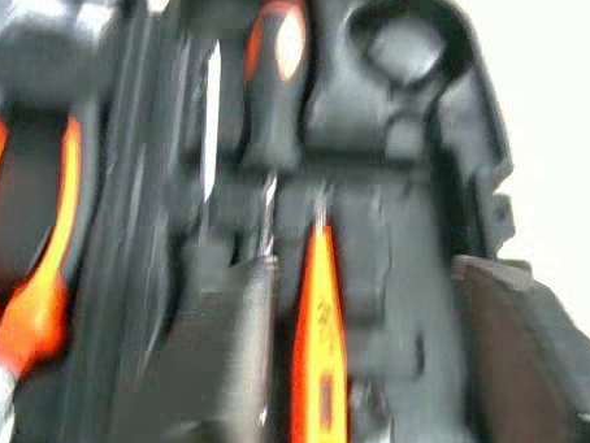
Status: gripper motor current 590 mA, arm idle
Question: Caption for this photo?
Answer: Hand tools in a molded case

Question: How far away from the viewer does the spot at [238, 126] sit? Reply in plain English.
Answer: The depth is 8.3 inches.

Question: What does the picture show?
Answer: A blurry close-up of a dark molded tool case holding several tools, some with orange parts, against a pale background, with blurred dark shapes at the bottom edge.

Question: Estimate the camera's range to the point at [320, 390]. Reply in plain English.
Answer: The point at [320, 390] sits about 6.0 inches away.

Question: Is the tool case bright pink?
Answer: No, the tool case is black.

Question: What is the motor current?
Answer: 590 mA

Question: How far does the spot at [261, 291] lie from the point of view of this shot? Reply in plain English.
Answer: Approximately 3.7 inches.

